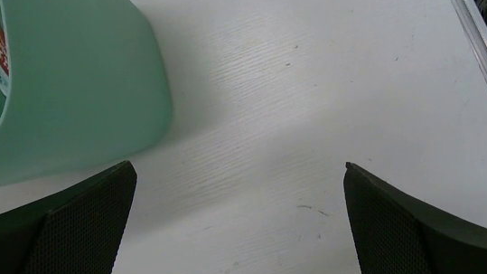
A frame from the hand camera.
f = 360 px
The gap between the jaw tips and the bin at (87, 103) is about 13 cm.
